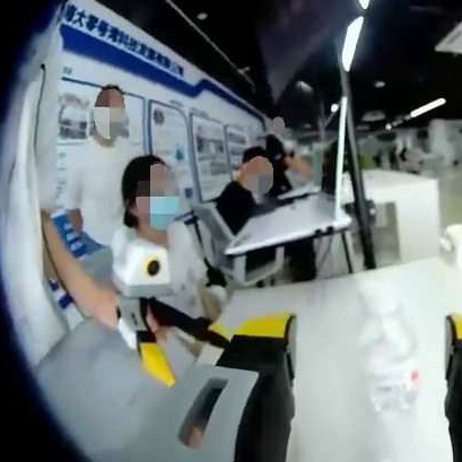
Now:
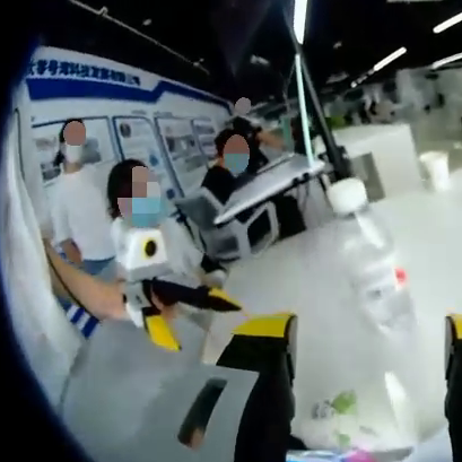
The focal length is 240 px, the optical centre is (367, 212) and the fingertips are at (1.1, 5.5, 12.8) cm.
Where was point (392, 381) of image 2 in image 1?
out of view
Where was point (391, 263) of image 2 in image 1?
[408, 365]
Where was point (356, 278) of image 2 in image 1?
[369, 373]
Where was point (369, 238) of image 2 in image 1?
[393, 344]
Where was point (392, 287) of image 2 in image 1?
[404, 386]
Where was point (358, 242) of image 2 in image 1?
[378, 338]
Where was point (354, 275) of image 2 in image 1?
[367, 369]
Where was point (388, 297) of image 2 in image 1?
[396, 393]
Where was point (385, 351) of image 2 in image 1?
[384, 439]
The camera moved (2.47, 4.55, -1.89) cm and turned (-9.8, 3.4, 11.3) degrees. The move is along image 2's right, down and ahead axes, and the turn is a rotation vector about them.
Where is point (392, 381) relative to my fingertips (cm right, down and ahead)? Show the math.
Match in image 1: out of view, so can't triangulate
Estimated depth ≈ 14.9 cm
Right of the camera ≈ 1.9 cm
Down from the camera ≈ 12.9 cm
Offset = (right, down, depth) - fingertips = (1.9, 12.9, 14.9) - (1.1, 5.5, 12.8) = (0.8, 7.4, 2.1) cm
If I closed now, would that point be between the fingertips? no
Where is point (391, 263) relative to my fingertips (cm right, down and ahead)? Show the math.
Match in image 1: (408, 365)
Lens distortion: too large to triangulate
Estimated depth ≈ 21.0 cm
Right of the camera = (x - centre x) * depth / focal length = (391 - 367) * 21.0 / 240 = 2.1 cm
Down from the camera = (y - centre y) * depth / focal length = (263 - 212) * 21.0 / 240 = 4.5 cm
Offset = (right, down, depth) - fingertips = (2.1, 4.5, 21.0) - (1.1, 5.5, 12.8) = (1.0, -1.0, 8.2) cm
If I closed now, would that point be between the fingertips? no
